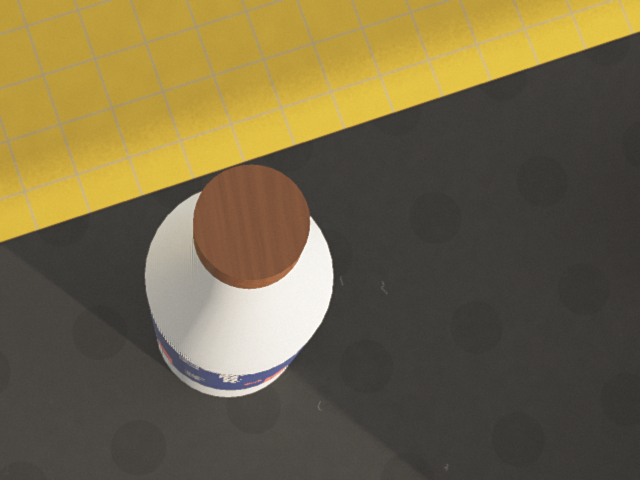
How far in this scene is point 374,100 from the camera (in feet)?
5.075

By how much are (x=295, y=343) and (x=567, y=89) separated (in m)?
0.230

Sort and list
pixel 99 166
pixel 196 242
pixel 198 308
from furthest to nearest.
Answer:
1. pixel 99 166
2. pixel 198 308
3. pixel 196 242

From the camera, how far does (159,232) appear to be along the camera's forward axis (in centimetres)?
45.0

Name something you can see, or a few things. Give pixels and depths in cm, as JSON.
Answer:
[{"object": "bottle", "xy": [237, 281], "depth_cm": 36.5}]

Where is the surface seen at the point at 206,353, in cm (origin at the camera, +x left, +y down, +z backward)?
(3.5, 3.5, -44.2)

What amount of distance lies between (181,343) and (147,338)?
143 mm

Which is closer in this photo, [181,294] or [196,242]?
[196,242]

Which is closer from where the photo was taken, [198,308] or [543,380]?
[198,308]

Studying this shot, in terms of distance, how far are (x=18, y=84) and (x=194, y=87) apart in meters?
0.187

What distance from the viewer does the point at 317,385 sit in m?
0.588

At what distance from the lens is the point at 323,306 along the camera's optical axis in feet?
1.476

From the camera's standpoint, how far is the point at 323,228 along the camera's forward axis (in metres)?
0.599

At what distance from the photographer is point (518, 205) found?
1.997 ft

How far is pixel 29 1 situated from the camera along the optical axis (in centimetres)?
153.1

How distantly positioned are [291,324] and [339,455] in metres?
0.163

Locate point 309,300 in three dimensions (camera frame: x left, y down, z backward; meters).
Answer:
(0.003, 0.019, -0.435)

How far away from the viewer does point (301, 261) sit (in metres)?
0.420
